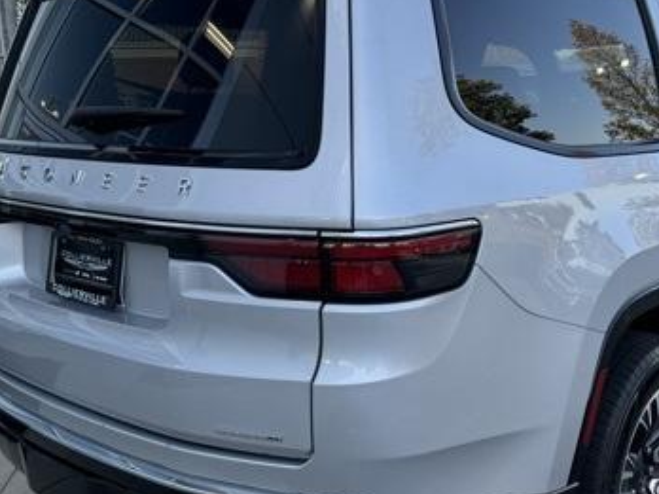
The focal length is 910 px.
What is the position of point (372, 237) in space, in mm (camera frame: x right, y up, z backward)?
(87, 19, -1826)

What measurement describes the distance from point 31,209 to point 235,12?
2.63 feet

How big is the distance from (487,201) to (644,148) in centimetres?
81

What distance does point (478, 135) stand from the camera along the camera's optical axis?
2039 mm

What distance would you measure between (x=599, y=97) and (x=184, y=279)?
4.16ft

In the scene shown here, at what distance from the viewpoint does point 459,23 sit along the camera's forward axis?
7.02ft

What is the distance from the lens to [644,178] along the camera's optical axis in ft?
8.04

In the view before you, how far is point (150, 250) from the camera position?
2.15m

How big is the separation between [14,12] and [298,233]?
16426 millimetres

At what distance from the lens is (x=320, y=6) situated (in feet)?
6.53

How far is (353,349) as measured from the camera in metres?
1.86

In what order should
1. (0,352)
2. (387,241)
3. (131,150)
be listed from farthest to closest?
1. (0,352)
2. (131,150)
3. (387,241)

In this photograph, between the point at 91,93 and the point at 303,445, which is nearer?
the point at 303,445

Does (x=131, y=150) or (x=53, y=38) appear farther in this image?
(x=53, y=38)

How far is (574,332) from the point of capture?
214cm

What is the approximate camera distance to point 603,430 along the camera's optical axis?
7.66 ft

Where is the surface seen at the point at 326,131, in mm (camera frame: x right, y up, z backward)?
(-4, 240, -1898)

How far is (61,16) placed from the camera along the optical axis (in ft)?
8.98

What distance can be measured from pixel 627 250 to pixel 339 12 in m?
0.98

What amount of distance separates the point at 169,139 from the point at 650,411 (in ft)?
5.22

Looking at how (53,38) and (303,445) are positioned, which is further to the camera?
(53,38)

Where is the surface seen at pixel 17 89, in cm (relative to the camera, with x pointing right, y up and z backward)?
(-93, 47, -283)

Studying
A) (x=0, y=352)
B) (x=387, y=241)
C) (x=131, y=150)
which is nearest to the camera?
(x=387, y=241)
